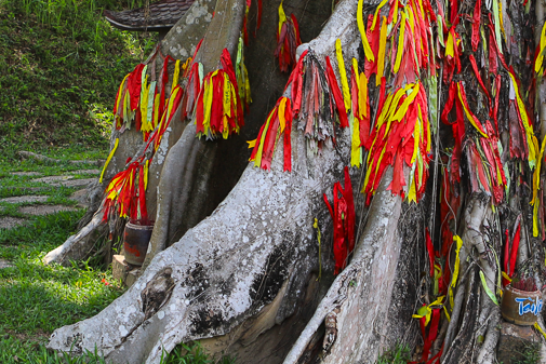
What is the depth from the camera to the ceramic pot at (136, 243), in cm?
420.3
